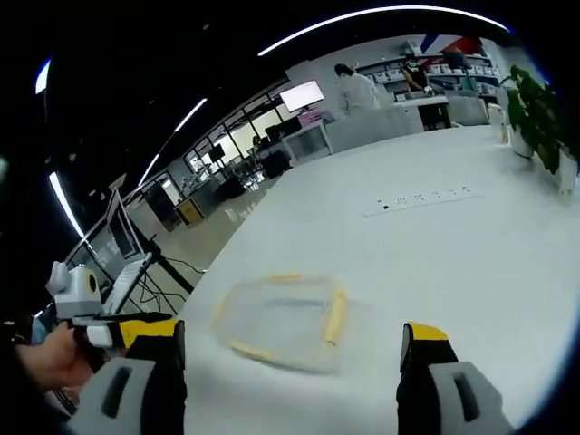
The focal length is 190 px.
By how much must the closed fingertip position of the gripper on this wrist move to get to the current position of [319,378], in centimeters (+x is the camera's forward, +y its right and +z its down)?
(5.4, 2.2, 12.3)

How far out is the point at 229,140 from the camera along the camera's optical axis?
4.562 m

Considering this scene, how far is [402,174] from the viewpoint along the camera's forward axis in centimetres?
44.5

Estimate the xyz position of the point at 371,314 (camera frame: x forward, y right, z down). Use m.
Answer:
(0.221, 0.105, 0.108)

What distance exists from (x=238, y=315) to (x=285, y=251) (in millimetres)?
174

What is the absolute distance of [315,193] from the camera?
0.600 m

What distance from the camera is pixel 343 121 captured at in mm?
831

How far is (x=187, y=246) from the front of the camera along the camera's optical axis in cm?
334.5

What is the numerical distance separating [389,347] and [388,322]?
35mm

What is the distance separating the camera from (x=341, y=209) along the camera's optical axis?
453 millimetres

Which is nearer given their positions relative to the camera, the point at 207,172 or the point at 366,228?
the point at 366,228

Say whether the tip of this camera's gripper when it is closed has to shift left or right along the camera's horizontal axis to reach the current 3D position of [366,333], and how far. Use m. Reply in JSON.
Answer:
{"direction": "right", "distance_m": 0.082}

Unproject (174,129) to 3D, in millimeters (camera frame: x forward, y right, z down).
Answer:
(3661, -2970, -2610)

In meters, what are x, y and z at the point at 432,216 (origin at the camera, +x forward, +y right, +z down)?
(0.286, 0.263, -0.030)

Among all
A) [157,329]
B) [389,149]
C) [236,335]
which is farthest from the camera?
[389,149]

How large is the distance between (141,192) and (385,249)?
20.459 ft

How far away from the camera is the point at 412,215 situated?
0.318 m

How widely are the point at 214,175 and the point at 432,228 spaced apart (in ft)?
16.596

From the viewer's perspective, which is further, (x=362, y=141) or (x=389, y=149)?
(x=362, y=141)

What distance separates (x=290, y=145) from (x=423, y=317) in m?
1.936

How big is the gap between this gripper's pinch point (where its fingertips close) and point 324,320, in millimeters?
143

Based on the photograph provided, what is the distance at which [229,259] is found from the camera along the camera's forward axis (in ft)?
1.723

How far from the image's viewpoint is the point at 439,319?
161mm

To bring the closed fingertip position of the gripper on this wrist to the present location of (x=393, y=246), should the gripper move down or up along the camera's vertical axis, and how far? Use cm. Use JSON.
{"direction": "up", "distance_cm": 3.0}

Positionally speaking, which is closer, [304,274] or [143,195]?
[304,274]

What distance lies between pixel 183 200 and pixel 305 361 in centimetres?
491.7

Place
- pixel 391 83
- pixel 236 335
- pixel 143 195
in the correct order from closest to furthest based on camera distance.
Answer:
pixel 236 335 < pixel 391 83 < pixel 143 195
